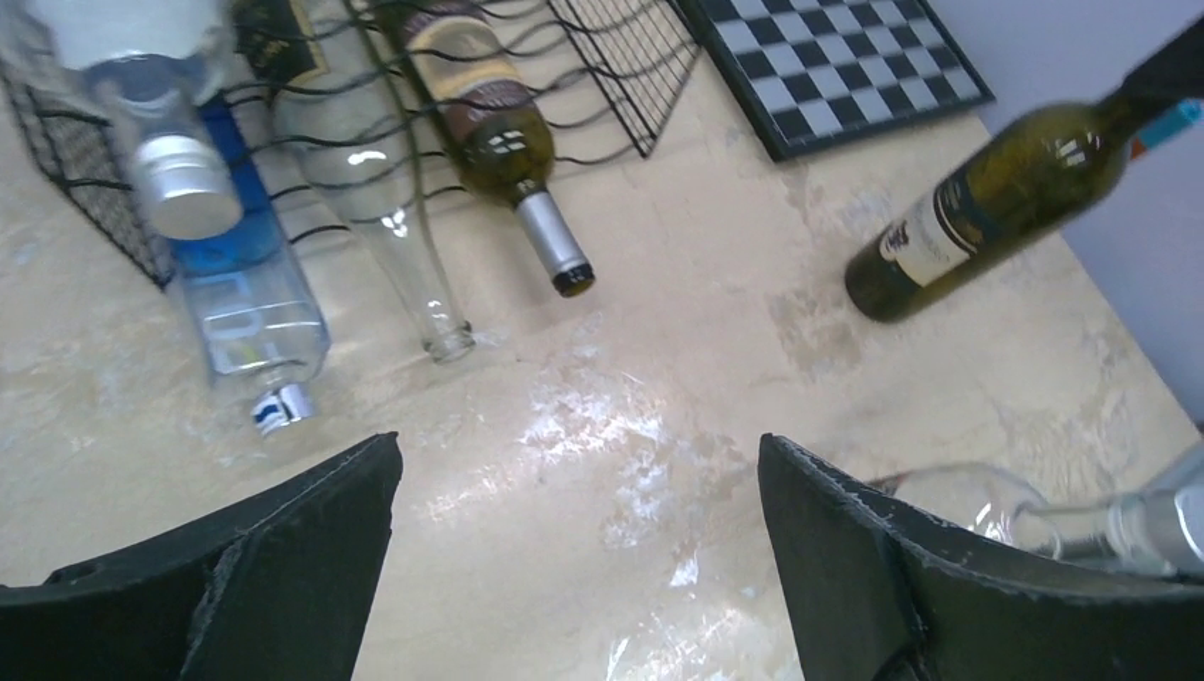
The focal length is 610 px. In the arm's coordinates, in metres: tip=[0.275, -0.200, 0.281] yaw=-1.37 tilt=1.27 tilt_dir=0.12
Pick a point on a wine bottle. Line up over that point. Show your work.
Wine bottle: pixel (1047, 169)
Where the gripper would land: (482, 549)
Gap right in the image: about 0.304 m
Gap up in the image: about 0.213 m
Image right, in the arm's axes = (cos(yaw), sin(yaw)) = (cos(-1.37), sin(-1.37)) = (0.199, -0.980)
Image up, in the arm's axes = (-sin(yaw), cos(yaw)) = (0.980, 0.199)
Move = gap right * image right + gap up * image up = 0.304 * (0.199, -0.980) + 0.213 * (0.980, 0.199) = (0.269, -0.256) m
Goal = tip + move = (0.275, -0.200) + (0.269, -0.256) = (0.544, -0.456) m
Distance to move = sqrt(0.269^2 + (-0.256)^2) = 0.371 m
Lined up already (within 0.02 m)? 0.371 >= 0.02, so no
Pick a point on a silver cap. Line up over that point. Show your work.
Silver cap: pixel (189, 202)
Where the gripper would land: (482, 549)
Gap right in the image: about -0.142 m
Gap up in the image: about 0.113 m
Image right, in the arm's axes = (cos(yaw), sin(yaw)) = (cos(-1.37), sin(-1.37)) = (0.199, -0.980)
Image up, in the arm's axes = (-sin(yaw), cos(yaw)) = (0.980, 0.199)
Move = gap right * image right + gap up * image up = -0.142 * (0.199, -0.980) + 0.113 * (0.980, 0.199) = (0.082, 0.162) m
Goal = tip + move = (0.275, -0.200) + (0.082, 0.162) = (0.357, -0.038) m
Distance to move = sqrt(0.082^2 + 0.162^2) = 0.182 m
Lined up already (within 0.02 m)? 0.182 >= 0.02, so no
